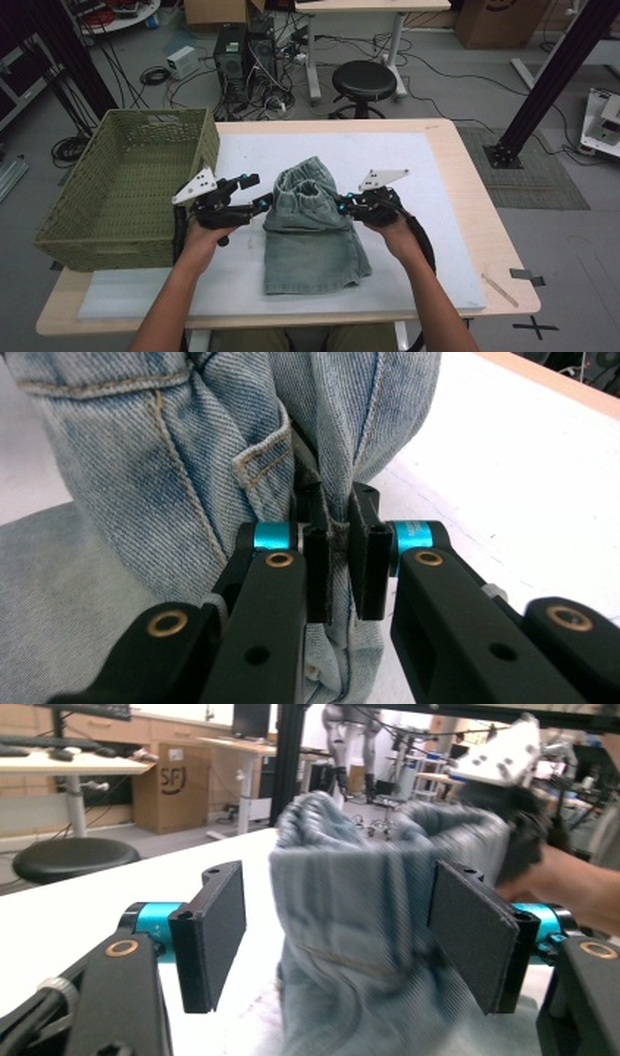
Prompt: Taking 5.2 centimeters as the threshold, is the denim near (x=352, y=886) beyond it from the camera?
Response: yes

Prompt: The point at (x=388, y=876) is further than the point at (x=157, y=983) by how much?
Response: 5.8 centimeters

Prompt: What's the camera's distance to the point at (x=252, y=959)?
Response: 29.4 centimeters

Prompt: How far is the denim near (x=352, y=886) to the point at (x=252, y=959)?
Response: 19.8 centimeters

